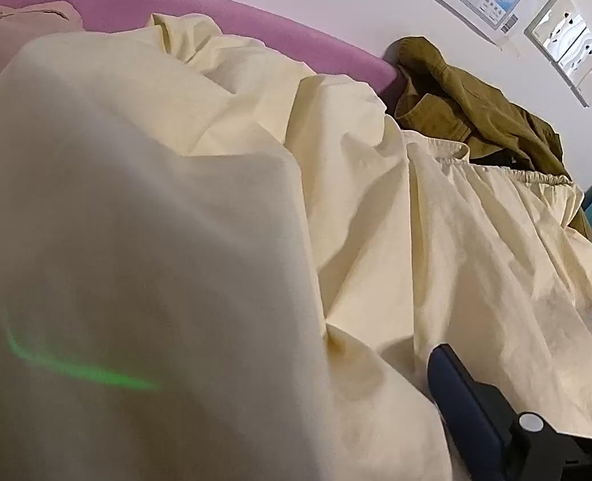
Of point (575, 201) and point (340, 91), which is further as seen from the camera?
point (575, 201)

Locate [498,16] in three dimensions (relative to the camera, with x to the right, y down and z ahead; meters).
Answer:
(0.233, -0.262, 0.293)

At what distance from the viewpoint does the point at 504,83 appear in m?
0.376

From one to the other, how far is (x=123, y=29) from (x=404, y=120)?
10.62 inches

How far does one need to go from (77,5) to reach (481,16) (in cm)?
40.4

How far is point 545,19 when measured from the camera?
0.944 ft

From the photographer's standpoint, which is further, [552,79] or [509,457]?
[552,79]

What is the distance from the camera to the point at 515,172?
0.283 m

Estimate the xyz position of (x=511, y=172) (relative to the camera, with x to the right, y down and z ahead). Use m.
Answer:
(0.202, -0.065, 0.280)

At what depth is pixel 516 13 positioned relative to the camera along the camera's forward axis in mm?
287

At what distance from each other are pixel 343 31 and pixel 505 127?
19.2cm

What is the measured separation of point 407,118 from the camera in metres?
0.310

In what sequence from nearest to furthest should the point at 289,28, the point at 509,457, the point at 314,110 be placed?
the point at 509,457
the point at 314,110
the point at 289,28

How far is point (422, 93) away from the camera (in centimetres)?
32.6

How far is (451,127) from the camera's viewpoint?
30.5 centimetres

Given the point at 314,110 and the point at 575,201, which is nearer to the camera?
the point at 314,110

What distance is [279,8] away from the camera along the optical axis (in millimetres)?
271

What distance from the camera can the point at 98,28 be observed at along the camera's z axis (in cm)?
21.8

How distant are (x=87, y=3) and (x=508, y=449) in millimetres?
363

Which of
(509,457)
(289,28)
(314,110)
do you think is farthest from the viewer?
(289,28)

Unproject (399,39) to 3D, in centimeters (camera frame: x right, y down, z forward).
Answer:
(10.9, -21.5, 31.7)

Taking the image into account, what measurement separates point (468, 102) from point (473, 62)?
0.105m

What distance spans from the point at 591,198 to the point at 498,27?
62.9 cm
